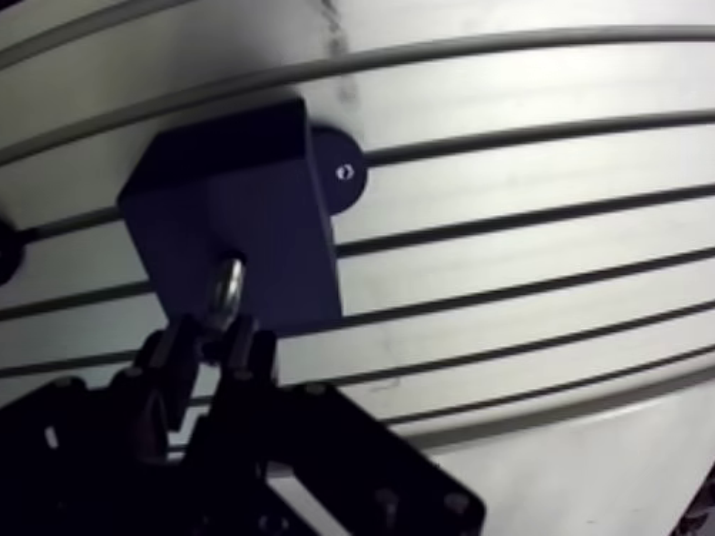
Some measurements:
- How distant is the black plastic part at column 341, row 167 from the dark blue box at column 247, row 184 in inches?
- Roughly 2.8 inches.
